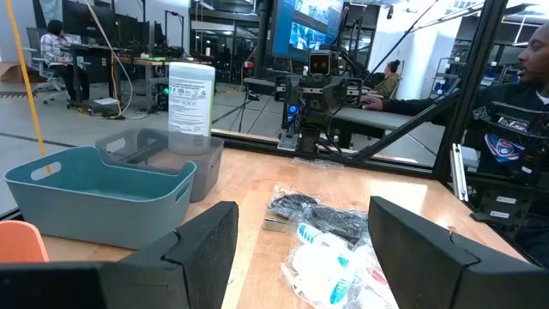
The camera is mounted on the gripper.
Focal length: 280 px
sideways offset the teal bin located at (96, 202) vs gripper
a. 8.3 inches to the right b. 8.3 inches to the left
Answer: b
how far ahead along the gripper direction is the teal bin
a. 14.9 inches b. 3.2 inches c. 6.9 inches d. 32.3 inches
Answer: c
